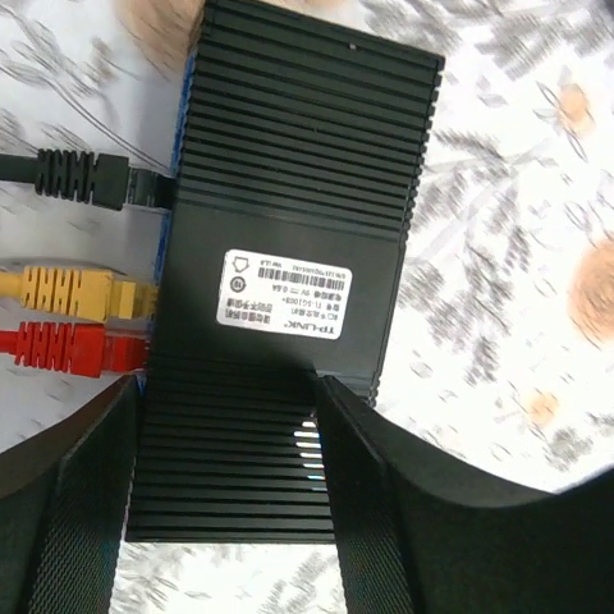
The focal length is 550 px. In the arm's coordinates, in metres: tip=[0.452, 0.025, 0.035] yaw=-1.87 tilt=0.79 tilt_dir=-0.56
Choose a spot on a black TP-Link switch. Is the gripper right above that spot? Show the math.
Black TP-Link switch: at (308, 95)
Where the gripper would land: (229, 382)
Error right in the picture ≈ 0.018 m
Error up in the picture ≈ 0.074 m
Picture right, in the arm's axes = (cos(yaw), sin(yaw)) = (cos(-1.87), sin(-1.87)) = (-0.295, -0.956)
Picture up, in the arm's axes = (-sin(yaw), cos(yaw)) = (0.956, -0.295)
Move = error right × picture right + error up × picture up = 0.018 × (-0.295, -0.956) + 0.074 × (0.956, -0.295) = (0.065, -0.039) m
New position = tip + move = (0.452, 0.025) + (0.065, -0.039) = (0.517, -0.014) m
Length of the move = √(0.065² + (-0.039)²) = 0.076 m
Lined up (within 0.02 m)? 0.076 ≥ 0.02, so no
